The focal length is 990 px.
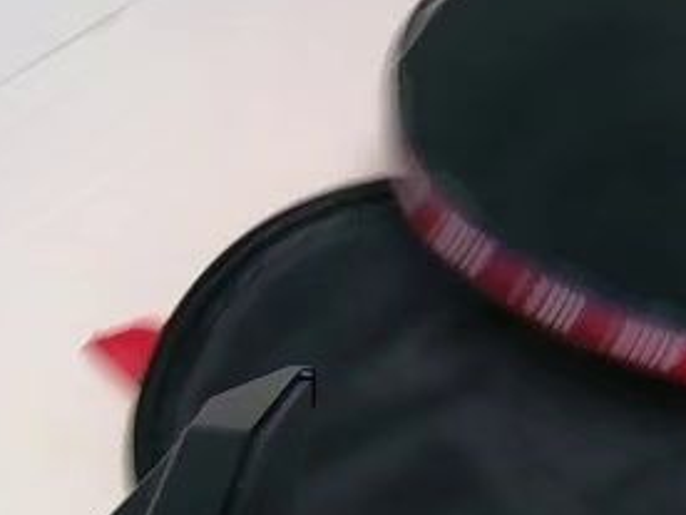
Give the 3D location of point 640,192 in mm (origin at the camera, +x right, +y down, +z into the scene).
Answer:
(74, -17, 242)

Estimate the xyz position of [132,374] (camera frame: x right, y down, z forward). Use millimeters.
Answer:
(-58, 33, 286)

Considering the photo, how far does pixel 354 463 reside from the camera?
0.249m

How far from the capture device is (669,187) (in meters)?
0.242

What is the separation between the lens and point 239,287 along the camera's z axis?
286 millimetres

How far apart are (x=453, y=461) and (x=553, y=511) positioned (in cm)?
2.9

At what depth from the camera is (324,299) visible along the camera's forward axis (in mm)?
277

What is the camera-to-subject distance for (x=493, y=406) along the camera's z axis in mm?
250

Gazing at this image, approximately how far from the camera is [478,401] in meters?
0.252

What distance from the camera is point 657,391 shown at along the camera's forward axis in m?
0.241

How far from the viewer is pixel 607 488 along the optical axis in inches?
9.04

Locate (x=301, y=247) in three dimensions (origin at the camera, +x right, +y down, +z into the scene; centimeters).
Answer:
(-1.1, -0.2, 28.8)

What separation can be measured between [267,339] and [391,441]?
0.155 feet

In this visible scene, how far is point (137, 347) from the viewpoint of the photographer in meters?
0.292
